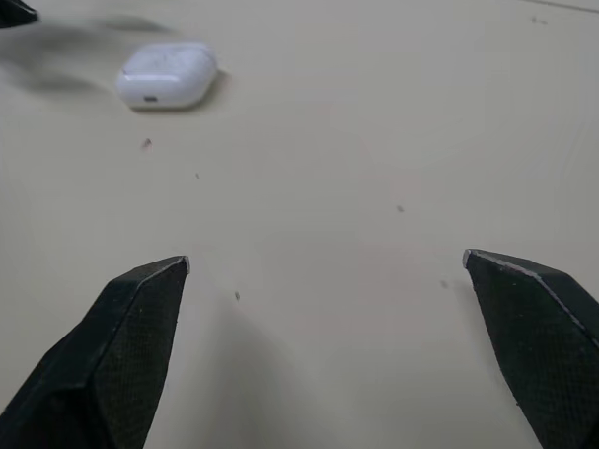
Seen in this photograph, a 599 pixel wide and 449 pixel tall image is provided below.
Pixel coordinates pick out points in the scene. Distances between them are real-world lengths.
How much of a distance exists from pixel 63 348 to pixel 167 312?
0.03 meters

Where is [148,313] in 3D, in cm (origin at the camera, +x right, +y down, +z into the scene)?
(-3.0, 1.8, 7.5)

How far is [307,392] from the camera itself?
11.5 cm

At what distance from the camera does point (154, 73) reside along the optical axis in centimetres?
20.3

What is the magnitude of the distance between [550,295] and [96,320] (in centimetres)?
8.0

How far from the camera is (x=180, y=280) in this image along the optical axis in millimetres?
97

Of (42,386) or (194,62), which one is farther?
(194,62)

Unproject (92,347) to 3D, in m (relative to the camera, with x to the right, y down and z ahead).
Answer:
(-0.033, 0.020, 0.060)

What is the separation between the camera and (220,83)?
0.23 meters

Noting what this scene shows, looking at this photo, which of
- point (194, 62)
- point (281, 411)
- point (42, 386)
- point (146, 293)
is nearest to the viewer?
point (42, 386)

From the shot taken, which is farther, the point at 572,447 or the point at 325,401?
the point at 325,401

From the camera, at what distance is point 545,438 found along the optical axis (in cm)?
6.9

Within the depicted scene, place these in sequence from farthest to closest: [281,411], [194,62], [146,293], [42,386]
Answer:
[194,62], [281,411], [146,293], [42,386]

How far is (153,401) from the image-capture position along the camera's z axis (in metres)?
0.07

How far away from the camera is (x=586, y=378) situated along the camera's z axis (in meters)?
0.06

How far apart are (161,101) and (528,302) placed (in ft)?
0.65

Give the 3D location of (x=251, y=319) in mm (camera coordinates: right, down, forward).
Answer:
(-16, 32, 128)

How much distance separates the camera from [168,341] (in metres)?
0.09

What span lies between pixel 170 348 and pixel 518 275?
78mm

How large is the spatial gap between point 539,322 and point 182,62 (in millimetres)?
201

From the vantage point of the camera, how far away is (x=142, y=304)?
73 millimetres

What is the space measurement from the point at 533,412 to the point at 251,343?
7.9 cm
